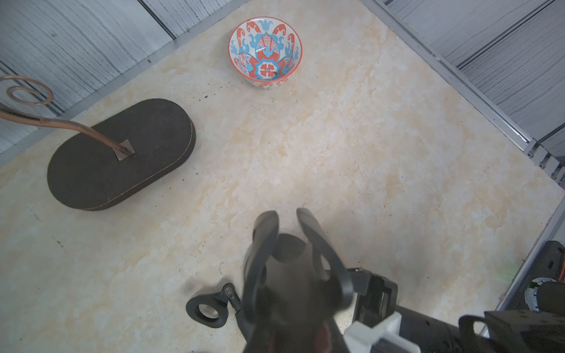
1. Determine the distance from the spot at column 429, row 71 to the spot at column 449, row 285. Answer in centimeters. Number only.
38
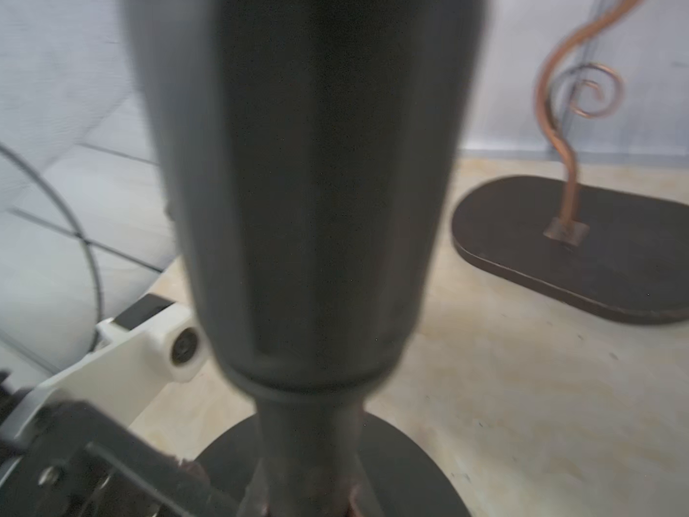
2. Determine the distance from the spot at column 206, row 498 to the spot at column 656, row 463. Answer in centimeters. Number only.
28
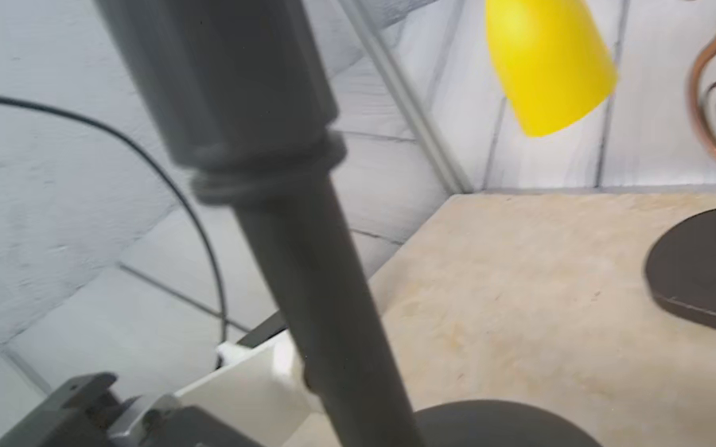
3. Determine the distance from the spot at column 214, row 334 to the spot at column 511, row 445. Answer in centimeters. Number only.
65
